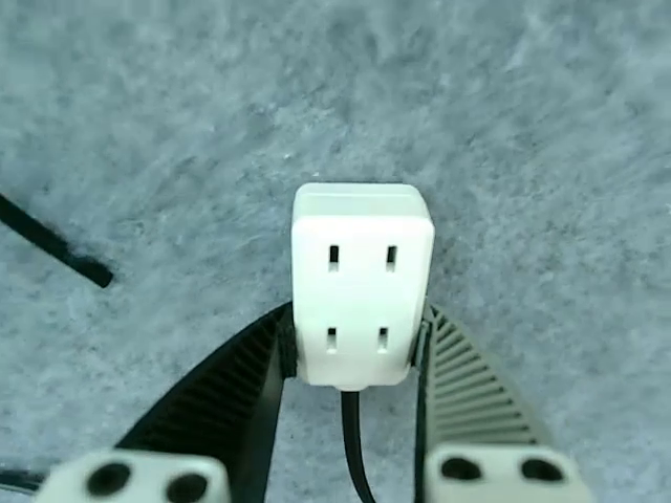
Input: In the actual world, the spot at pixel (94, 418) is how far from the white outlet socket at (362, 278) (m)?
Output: 0.114 meters
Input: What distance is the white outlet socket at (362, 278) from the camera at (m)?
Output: 0.108 meters
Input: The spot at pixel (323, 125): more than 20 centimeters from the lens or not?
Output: No
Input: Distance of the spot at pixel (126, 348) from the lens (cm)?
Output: 14.2 centimeters
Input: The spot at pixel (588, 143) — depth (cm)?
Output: 10.9 centimeters
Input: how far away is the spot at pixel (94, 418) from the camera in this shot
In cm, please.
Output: 16.1 centimeters
